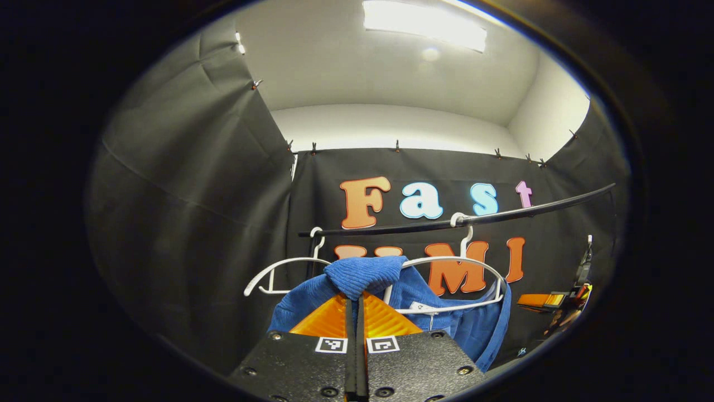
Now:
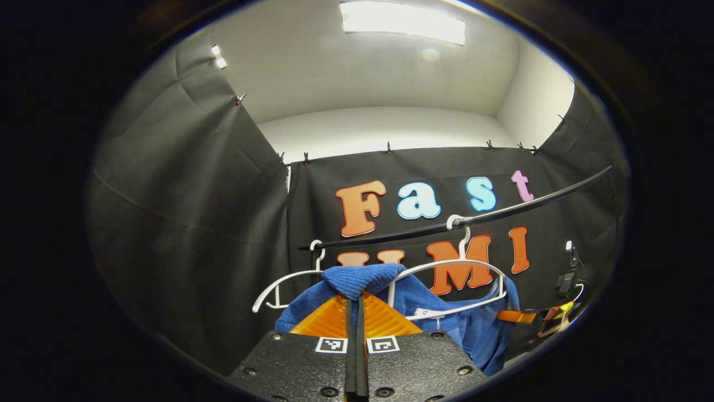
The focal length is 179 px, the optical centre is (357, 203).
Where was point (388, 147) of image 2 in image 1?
[397, 145]
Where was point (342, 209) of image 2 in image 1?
[344, 201]
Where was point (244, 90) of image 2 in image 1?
[260, 76]
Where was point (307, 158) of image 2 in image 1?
[314, 148]
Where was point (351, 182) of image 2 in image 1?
[356, 176]
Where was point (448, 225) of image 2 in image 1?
[452, 222]
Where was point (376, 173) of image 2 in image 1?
[382, 170]
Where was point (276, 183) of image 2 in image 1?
[282, 169]
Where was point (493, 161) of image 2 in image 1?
[499, 170]
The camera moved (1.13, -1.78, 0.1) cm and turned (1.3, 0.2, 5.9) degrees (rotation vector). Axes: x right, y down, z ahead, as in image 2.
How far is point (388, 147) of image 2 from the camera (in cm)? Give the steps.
In image 1: (397, 145)
Lens distortion: too large to triangulate
Depth ≈ 116.0 cm
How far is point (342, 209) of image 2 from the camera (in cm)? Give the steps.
In image 1: (344, 201)
Lens distortion: small
With the camera's turn undone = (344, 201) rotated by (-1.3, -0.2, -5.9) degrees = (343, 206)
Shift in y = 206 − 209 = -3 px, too small to triangulate
Depth ≈ 97.1 cm
